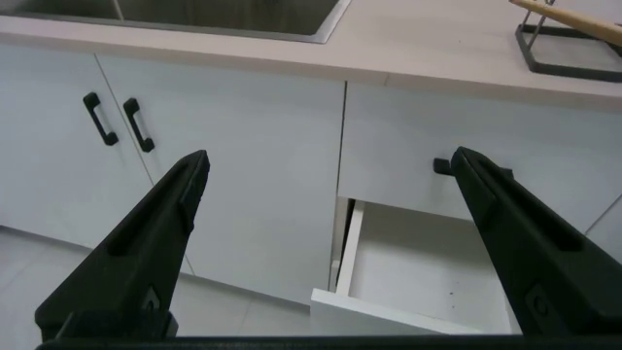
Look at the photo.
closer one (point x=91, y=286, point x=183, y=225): point x=91, y=286
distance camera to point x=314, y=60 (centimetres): 40.1
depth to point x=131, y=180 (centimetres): 67.8
